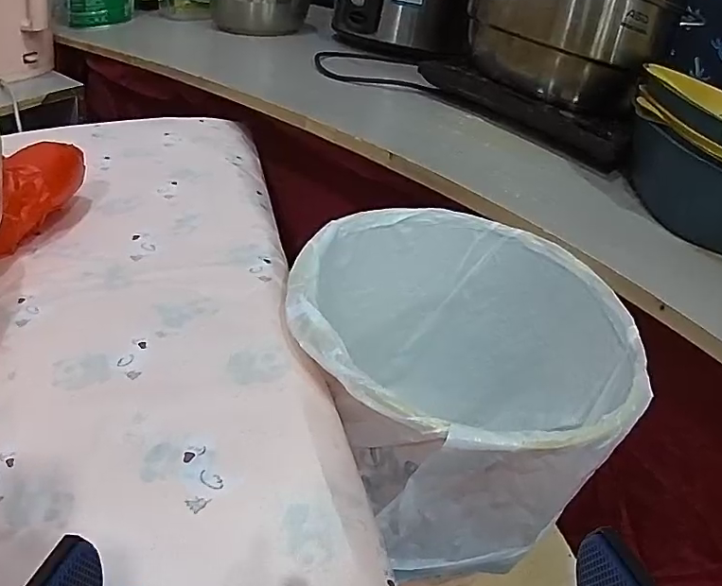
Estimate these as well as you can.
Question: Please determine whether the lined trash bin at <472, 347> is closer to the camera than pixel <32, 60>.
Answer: yes

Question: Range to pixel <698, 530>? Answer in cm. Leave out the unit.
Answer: 53.4

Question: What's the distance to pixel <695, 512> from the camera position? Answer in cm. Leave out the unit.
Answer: 53.8

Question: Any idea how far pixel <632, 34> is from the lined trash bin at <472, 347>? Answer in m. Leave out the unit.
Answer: 0.423

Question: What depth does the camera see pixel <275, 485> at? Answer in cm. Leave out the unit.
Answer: 26.0

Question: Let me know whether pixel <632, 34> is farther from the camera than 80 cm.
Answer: no

